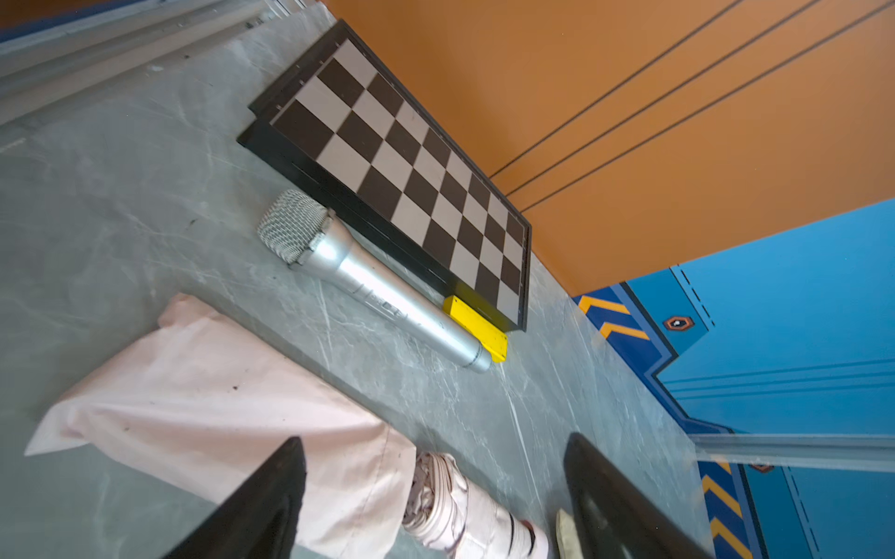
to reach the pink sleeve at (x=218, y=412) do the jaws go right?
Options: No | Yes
No
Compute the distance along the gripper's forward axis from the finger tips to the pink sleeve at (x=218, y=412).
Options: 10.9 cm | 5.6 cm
5.6 cm
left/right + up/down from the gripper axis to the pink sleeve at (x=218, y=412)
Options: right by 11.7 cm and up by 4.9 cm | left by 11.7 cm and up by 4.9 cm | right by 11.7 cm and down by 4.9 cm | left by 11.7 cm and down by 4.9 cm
left by 11.7 cm and down by 4.9 cm
